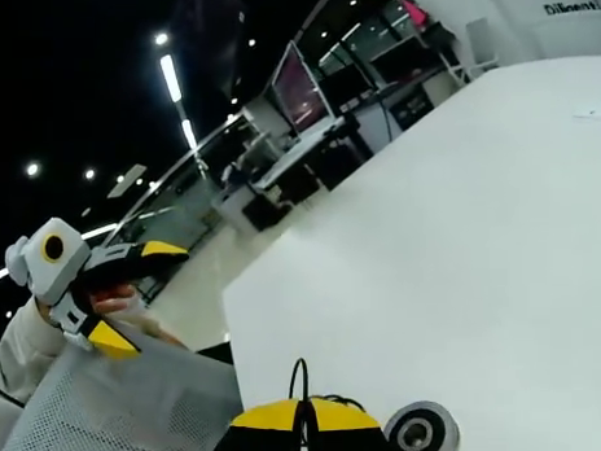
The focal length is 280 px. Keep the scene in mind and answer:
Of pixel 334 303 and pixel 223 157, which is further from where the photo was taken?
pixel 223 157

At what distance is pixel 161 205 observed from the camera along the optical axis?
4718mm

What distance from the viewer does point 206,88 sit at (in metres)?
3.819

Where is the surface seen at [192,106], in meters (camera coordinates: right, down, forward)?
(-1.756, -2.003, 3.976)

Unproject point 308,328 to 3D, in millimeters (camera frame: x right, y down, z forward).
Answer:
(8, 104, 263)

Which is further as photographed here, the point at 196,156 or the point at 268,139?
the point at 196,156

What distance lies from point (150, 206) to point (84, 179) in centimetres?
168.7

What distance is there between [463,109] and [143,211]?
5351 millimetres

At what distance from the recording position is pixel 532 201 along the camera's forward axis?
7.49 inches

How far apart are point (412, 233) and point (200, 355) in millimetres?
293

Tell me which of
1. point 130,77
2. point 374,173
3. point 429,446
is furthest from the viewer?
point 130,77

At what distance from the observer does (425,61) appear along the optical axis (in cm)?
213.9

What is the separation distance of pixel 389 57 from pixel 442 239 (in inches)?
129.67

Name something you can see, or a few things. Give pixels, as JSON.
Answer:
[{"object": "ring", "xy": [299, 379]}]

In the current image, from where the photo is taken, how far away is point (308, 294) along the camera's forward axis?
31.7 centimetres

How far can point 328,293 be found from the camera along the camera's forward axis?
0.294 metres

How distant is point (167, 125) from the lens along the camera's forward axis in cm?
387.4

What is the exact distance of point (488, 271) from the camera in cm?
17.4
